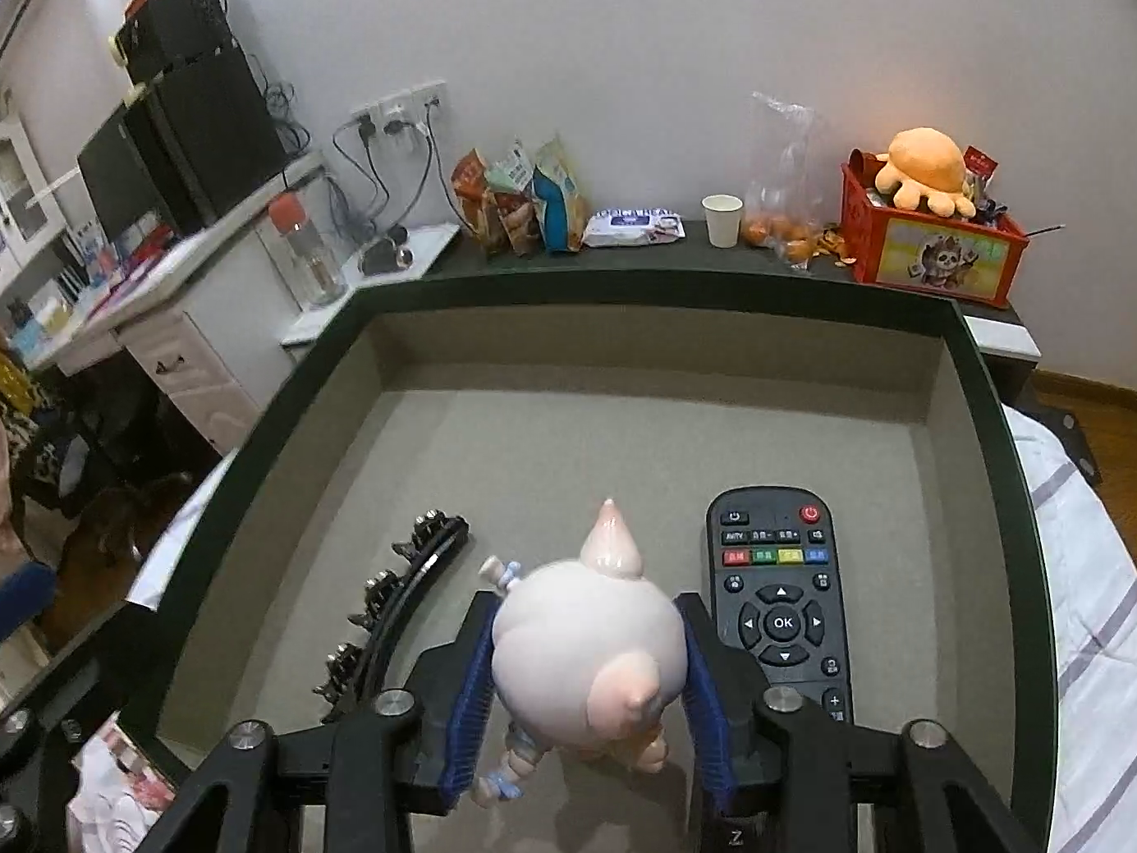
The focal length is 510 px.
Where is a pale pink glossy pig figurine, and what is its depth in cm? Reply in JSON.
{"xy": [591, 661], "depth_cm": 8.4}
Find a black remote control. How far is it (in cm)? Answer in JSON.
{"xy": [773, 564], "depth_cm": 15.4}
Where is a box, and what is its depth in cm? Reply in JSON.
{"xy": [901, 249], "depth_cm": 66.2}
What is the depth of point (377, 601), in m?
0.171
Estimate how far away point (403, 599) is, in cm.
17.3
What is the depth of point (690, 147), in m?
0.808
